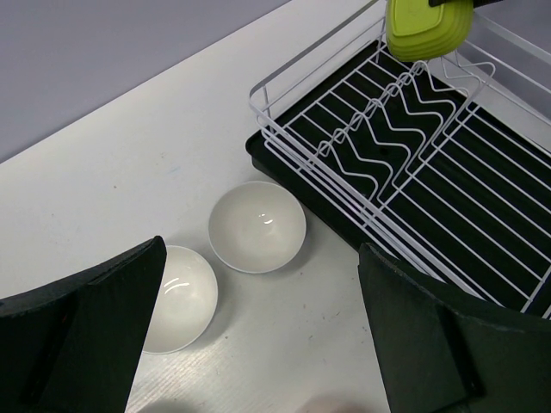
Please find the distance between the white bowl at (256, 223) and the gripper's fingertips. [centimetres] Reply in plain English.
From the fingertips, the distance to the white bowl at (256, 223) comes to 30 centimetres.
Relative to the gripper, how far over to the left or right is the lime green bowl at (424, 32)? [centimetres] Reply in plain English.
The horizontal offset in the image from the tool tip to the lime green bowl at (424, 32) is 18 centimetres right.
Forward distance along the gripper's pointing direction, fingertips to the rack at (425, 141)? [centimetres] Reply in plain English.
The approach-axis offset between the TCP and the rack is 28 centimetres.
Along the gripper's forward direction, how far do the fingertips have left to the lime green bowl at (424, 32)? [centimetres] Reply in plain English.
In the gripper's forward direction, the gap from the tips to the lime green bowl at (424, 32) measures 34 centimetres.
